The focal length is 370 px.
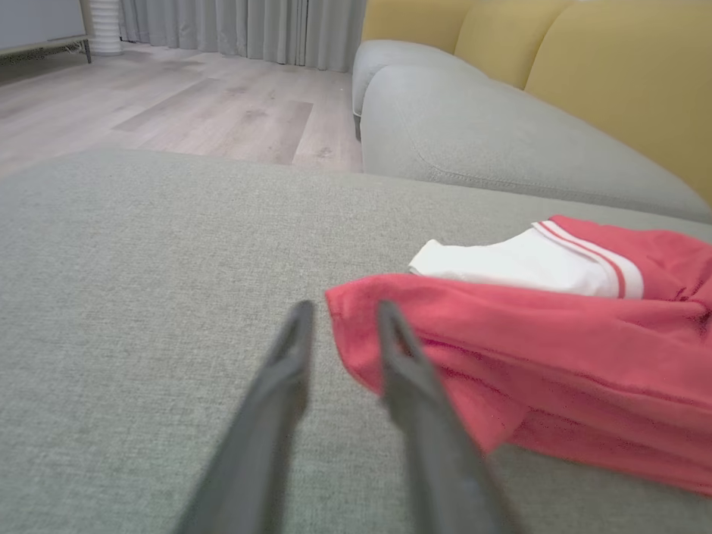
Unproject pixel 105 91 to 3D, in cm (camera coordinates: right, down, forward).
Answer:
(-123.5, -87.1, 178.2)

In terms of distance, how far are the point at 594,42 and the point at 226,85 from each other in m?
1.911

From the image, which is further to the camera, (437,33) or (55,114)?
(437,33)

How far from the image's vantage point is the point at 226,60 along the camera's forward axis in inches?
113.81

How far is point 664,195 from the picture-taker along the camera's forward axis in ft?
2.043

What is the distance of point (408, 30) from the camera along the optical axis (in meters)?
2.422

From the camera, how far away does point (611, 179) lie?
0.615 meters

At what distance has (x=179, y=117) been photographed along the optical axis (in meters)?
1.623

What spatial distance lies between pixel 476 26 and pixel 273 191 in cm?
232.3

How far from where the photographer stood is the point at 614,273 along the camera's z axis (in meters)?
0.201

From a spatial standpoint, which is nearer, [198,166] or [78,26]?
[198,166]

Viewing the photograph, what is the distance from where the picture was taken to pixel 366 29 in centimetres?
247.7

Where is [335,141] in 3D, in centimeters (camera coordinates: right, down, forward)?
(-9.0, -55.7, 166.6)

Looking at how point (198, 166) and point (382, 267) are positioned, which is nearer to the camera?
point (382, 267)

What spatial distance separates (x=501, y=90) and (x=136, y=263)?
1.169 meters

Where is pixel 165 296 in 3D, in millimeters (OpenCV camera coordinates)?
(-103, 16, 196)

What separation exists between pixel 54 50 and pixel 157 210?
300.8 cm

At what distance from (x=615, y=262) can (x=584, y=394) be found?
0.105 m

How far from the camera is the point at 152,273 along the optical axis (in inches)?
8.24

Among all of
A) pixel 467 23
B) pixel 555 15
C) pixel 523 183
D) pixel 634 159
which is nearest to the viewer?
pixel 523 183

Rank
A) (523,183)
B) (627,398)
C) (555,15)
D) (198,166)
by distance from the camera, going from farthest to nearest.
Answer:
(555,15) > (523,183) > (198,166) > (627,398)

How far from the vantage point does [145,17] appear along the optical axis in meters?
3.010

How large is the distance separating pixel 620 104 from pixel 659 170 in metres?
0.376
